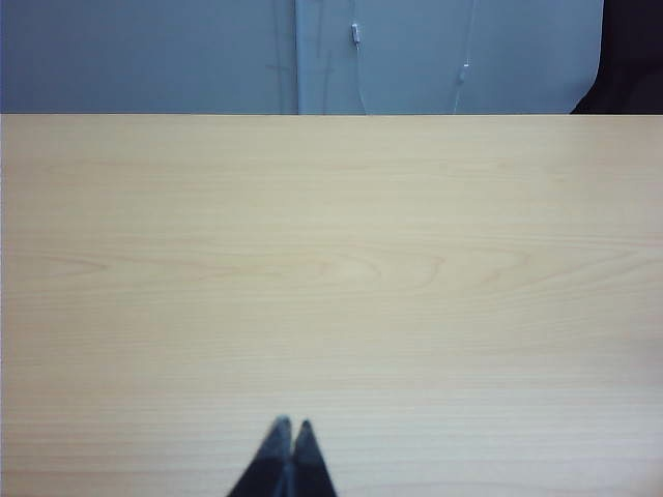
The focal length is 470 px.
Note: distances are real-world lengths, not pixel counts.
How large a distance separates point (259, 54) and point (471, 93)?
861 millimetres

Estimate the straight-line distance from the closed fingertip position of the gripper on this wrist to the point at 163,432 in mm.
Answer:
189

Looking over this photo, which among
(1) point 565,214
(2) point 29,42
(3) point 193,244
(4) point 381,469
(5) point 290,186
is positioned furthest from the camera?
(2) point 29,42

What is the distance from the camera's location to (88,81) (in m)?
1.77

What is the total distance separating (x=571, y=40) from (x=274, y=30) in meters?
1.14

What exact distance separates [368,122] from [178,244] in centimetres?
37.1

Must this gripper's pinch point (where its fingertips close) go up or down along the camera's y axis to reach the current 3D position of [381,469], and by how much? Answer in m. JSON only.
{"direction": "down", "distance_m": 0.071}

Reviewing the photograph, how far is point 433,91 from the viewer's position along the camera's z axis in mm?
1918

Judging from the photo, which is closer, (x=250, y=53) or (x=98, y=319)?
(x=98, y=319)

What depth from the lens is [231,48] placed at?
179.7 cm

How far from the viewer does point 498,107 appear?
195.3cm

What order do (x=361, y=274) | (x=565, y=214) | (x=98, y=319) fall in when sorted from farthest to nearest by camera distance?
(x=565, y=214), (x=361, y=274), (x=98, y=319)

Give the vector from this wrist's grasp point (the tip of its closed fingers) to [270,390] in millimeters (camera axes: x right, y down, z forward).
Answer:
(-31, 45, 180)

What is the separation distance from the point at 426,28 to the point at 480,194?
1.53m

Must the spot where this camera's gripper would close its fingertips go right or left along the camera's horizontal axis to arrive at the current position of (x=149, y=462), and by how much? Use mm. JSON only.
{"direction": "left", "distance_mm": 87}

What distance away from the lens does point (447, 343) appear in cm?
30.7

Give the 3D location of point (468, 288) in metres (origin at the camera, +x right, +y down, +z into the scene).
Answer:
(0.097, 0.029, 0.357)

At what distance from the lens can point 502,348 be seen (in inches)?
11.97

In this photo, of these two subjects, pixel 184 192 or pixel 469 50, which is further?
pixel 469 50

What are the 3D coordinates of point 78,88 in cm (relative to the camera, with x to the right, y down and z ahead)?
(-97.1, -59.8, 175.2)

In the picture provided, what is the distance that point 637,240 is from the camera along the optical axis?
0.41 metres

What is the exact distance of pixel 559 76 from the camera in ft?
6.20

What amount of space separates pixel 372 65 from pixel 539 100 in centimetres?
70.4

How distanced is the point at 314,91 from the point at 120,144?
1.42 metres

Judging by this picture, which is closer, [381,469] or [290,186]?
[381,469]

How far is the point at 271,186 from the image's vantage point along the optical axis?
1.642ft

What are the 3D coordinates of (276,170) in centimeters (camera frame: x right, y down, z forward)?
(-7.3, -9.0, 53.4)
